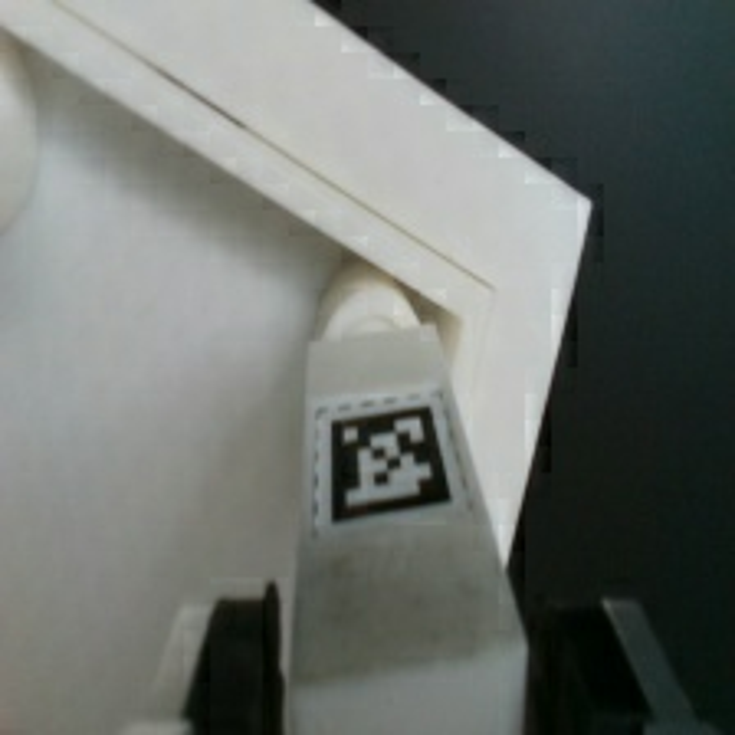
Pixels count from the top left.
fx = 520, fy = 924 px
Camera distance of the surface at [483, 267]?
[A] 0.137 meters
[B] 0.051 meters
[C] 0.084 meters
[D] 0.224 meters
[A]
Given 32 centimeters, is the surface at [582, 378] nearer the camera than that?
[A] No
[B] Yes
[B]
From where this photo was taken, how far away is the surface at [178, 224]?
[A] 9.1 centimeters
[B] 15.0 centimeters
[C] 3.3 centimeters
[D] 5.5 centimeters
[B]
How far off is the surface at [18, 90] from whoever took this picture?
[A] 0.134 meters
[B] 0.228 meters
[A]
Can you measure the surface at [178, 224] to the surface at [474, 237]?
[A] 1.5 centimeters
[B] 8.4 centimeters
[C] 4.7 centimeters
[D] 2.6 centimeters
[B]
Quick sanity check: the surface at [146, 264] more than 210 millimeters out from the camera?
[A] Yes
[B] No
[B]
